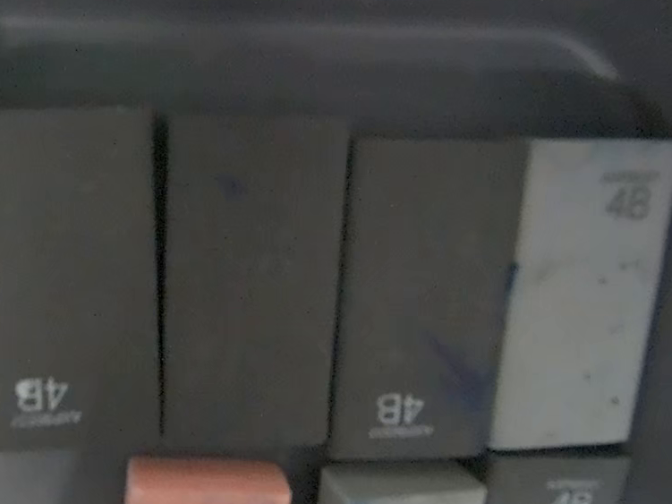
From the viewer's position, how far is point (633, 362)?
10.6 cm

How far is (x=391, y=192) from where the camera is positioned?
8.7 centimetres

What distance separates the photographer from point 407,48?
3.78 inches

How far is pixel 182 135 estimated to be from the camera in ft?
0.25

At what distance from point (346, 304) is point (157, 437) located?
32 mm

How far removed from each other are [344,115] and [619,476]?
0.229 feet

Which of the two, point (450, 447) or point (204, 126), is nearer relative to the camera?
point (204, 126)

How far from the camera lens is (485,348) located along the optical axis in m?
0.10

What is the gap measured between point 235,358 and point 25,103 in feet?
0.15

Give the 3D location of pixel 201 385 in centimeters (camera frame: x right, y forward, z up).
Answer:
(-1.9, 8.3, -1.8)

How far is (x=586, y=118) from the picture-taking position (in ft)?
0.35

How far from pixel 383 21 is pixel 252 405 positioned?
56 millimetres

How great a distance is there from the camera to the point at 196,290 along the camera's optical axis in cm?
8.0

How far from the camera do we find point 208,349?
0.270 ft

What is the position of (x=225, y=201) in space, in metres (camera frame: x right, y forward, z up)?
(-0.015, 0.080, 0.006)

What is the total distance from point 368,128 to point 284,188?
0.02m

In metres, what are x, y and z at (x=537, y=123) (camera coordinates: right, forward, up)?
(0.030, 0.105, 0.019)

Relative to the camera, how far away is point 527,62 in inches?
4.03

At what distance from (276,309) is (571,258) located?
4.5 cm

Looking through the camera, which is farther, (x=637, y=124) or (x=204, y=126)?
(x=637, y=124)

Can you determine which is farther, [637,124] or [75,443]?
[637,124]
